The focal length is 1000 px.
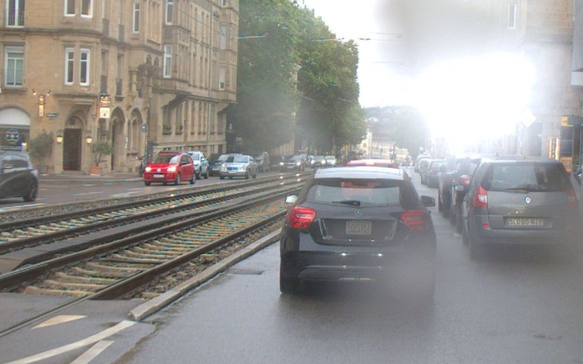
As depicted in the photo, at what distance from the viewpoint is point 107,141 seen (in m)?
59.4

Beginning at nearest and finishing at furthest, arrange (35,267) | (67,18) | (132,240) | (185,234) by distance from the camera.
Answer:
(35,267)
(132,240)
(185,234)
(67,18)

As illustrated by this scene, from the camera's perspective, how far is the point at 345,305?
34.8 ft

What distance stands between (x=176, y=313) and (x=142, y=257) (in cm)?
639

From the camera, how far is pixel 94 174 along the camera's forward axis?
54.7m

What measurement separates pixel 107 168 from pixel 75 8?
9293mm

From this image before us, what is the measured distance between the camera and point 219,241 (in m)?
20.0

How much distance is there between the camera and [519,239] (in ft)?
49.8

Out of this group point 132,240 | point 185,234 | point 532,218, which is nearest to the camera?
point 532,218

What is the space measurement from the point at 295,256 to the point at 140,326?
6.83ft

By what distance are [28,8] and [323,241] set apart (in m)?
46.4

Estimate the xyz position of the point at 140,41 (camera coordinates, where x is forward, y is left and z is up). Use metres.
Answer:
(61.16, 9.16, 8.13)

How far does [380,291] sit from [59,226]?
42.0 ft

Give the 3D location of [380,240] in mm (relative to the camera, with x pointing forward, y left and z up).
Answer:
(10587, -938, -592)

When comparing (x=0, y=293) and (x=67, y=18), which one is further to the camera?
(x=67, y=18)

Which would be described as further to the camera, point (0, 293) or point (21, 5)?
point (21, 5)

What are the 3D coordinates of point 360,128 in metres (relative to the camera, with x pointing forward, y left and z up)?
(10.67, -0.74, 0.55)

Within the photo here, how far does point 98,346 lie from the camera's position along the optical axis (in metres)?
8.17

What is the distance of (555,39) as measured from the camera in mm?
50510

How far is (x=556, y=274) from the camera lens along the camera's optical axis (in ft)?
44.5

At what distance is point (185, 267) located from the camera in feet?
48.7

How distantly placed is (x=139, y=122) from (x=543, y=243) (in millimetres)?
51835
